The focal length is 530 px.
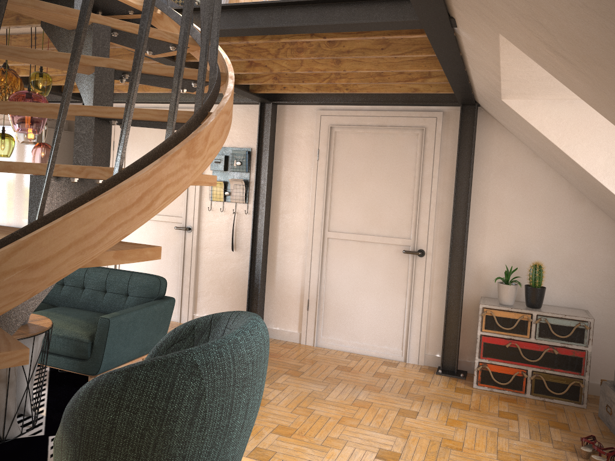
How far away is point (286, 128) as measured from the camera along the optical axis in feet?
17.4

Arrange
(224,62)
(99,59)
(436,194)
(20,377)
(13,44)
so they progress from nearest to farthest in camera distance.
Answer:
(99,59)
(224,62)
(20,377)
(13,44)
(436,194)

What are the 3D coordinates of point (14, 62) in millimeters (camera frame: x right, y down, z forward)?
(-2370, -1178, 4298)

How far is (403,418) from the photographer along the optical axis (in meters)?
3.68

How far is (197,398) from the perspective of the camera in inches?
76.2

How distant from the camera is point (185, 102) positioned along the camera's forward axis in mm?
5563

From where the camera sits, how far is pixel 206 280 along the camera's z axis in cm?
565

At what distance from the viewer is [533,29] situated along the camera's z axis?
67.0 inches

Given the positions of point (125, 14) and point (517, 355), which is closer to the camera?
point (125, 14)

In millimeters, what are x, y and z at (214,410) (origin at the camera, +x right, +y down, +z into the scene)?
(-345, 755, 1979)

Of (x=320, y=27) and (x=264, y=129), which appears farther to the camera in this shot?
(x=264, y=129)

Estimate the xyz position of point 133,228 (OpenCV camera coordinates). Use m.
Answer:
(-0.48, 0.06, 1.47)

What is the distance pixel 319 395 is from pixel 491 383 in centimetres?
143

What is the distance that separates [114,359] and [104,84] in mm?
2234

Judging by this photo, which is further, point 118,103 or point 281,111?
point 118,103

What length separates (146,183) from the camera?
1.50 m

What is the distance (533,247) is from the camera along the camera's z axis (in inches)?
178

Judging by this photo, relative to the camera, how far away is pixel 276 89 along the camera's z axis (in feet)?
15.7

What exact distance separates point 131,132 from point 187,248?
148 cm

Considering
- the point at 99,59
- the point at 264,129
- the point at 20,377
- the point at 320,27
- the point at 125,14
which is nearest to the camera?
the point at 99,59

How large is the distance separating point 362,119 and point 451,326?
205 centimetres

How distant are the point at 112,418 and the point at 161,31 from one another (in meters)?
1.72

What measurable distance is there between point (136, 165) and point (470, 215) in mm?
3713
